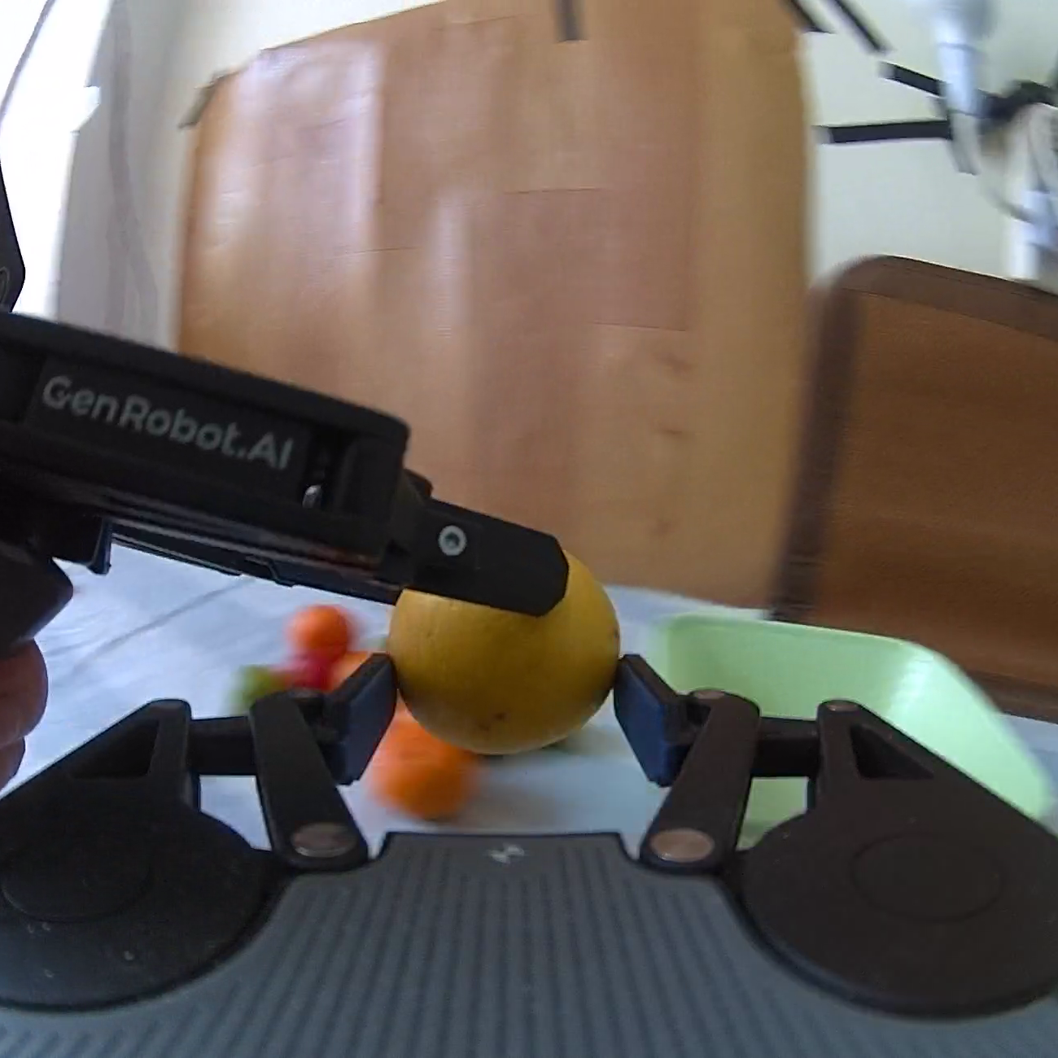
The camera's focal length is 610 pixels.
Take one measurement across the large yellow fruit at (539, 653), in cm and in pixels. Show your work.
Physical span ~ 4.6 cm
Endpoints: (400, 685), (619, 636)
Span in pixels = sqrt((619 - 400)**2 + (685 - 636)**2) = 224 px
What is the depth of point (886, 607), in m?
0.411
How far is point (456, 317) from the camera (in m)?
0.543
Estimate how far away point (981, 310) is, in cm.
32.0
